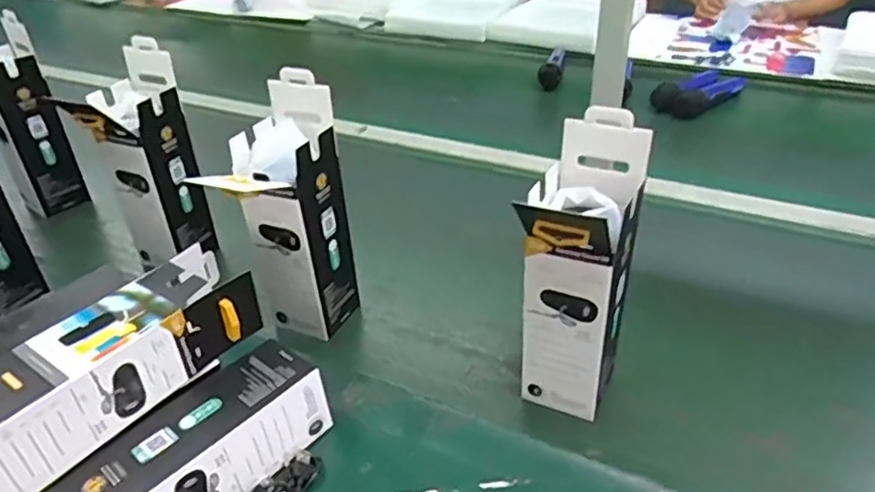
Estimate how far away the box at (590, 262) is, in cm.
56.3
